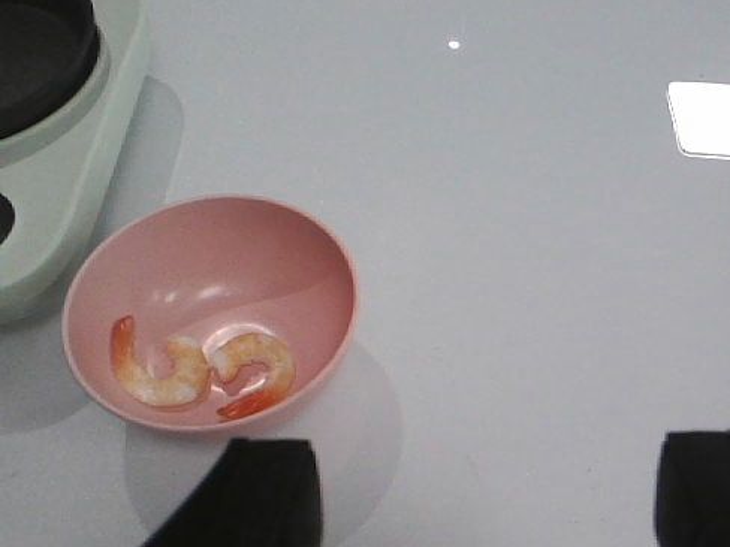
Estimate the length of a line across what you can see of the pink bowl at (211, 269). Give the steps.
Real size ≈ 13.1 cm
Edges: (63, 313), (355, 313)
Size in pixels = 355 - 63 = 292 px
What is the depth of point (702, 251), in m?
0.475
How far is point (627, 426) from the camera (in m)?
0.402
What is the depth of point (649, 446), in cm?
39.7
